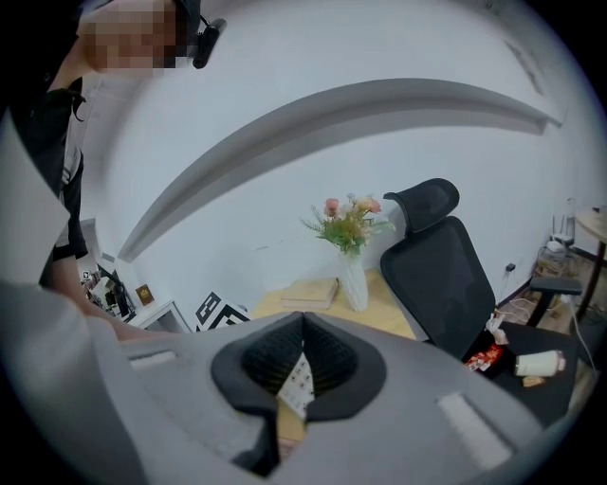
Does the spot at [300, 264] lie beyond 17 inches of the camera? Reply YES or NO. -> YES.
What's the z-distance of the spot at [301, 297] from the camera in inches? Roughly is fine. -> 22 inches.
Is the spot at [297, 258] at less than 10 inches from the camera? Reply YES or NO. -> NO.
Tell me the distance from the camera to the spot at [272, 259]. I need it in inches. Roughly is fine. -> 30 inches.
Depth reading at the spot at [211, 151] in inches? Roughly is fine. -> 21 inches.
